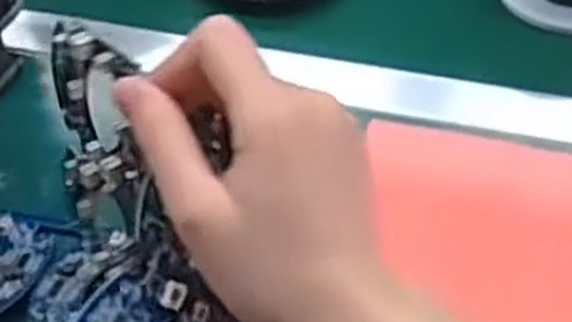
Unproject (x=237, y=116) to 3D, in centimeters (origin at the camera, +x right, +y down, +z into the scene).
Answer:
(-1.6, -1.5, 31.8)

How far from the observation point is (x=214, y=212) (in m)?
0.317

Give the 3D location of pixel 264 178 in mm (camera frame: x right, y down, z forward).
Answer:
(-7, 6, 317)

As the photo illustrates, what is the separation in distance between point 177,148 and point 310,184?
4.8cm

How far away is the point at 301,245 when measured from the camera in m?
0.318

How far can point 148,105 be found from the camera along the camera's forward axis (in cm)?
33.5

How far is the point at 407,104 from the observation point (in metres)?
0.585

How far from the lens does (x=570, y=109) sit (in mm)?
569

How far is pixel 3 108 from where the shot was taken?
554 mm

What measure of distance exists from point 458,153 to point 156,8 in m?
0.277

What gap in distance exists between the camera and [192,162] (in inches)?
12.88

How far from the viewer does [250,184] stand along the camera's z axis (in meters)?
0.318

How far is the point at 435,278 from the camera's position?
0.508 m

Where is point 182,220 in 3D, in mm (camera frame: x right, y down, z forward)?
(-34, 19, 320)
